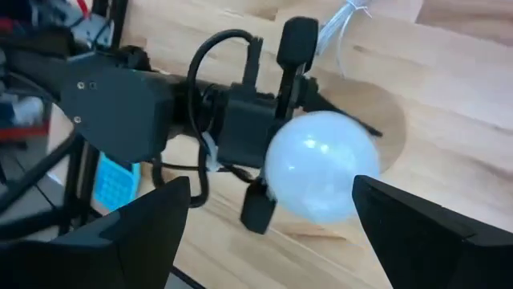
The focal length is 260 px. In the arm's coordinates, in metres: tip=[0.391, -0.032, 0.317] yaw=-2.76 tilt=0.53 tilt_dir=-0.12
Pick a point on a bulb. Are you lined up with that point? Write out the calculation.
Bulb: pixel (321, 167)
Spot straight below the gripper: (359, 135)
Offset right in the image: about 0.011 m (measured parallel to the ground, though from here the point appears left of the landing spot)
Offset up in the image: about 0.006 m (measured parallel to the ground, though from here the point appears below the landing spot)
Image right, in the arm's axes = (cos(yaw), sin(yaw)) = (cos(-2.76), sin(-2.76)) = (-0.928, -0.372)
Image up, in the arm's axes = (-sin(yaw), cos(yaw)) = (0.372, -0.928)
Move = offset right * image right + offset up * image up = 0.011 * (-0.928, -0.372) + 0.006 * (0.372, -0.928) = (-0.008, -0.010) m
New position = tip + move = (0.391, -0.032) + (-0.008, -0.010) = (0.383, -0.042) m
Distance to move = sqrt((-0.008)^2 + (-0.010)^2) = 0.013 m
Lined up (within 0.02 m)? 0.013 < 0.02, so yes
